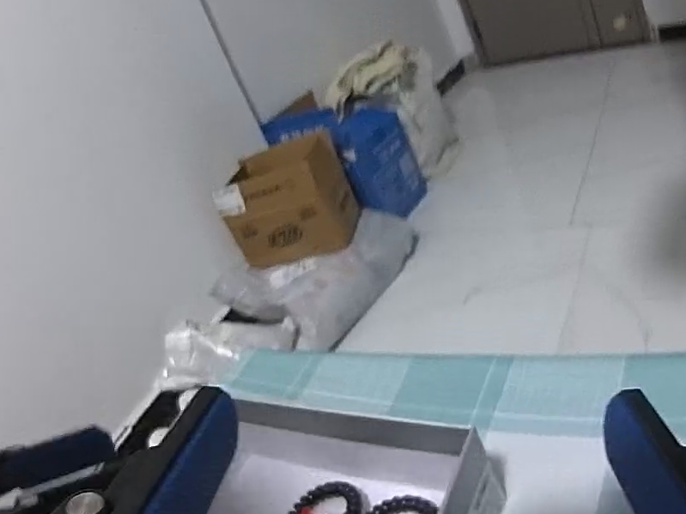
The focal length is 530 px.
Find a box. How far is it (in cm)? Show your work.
Position in the image: (288, 205)
Endpoints: (230, 230), (347, 181)
Size in pixels = √((347 − 230)² + (230 − 181)²) = 127 px
Physical size ≈ 29.2 cm
Depth = focal length × physical size ÷ size in pixels = 530 × 29.2 ÷ 127 = 121.9 cm
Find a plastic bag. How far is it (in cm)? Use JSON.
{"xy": [325, 294], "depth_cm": 107.7}
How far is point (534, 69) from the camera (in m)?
2.244
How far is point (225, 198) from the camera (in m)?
1.117
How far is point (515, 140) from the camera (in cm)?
167.0
